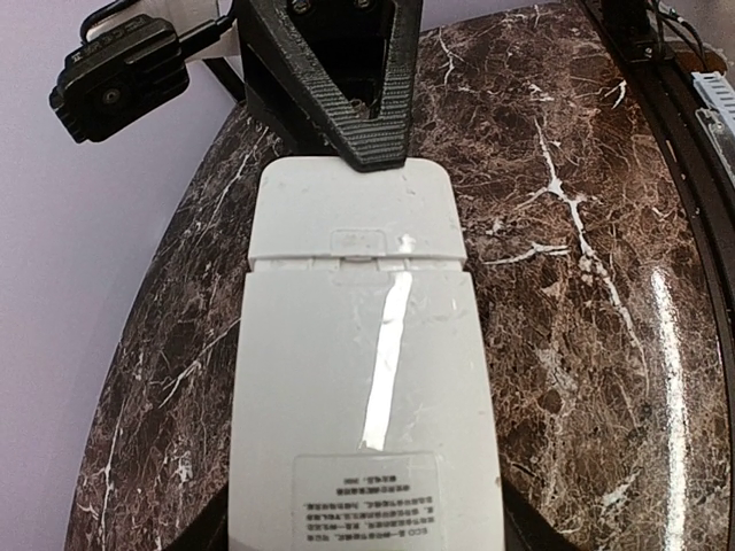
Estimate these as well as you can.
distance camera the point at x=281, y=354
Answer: Roughly 78 mm.
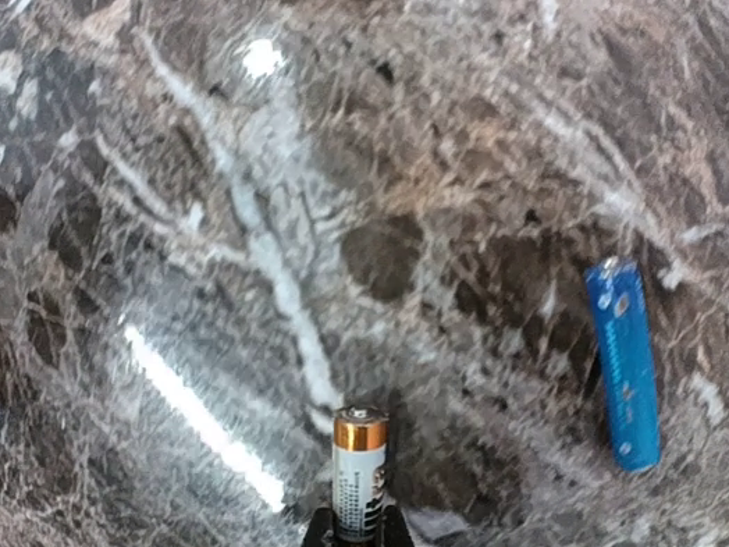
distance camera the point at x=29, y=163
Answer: Roughly 96 mm.
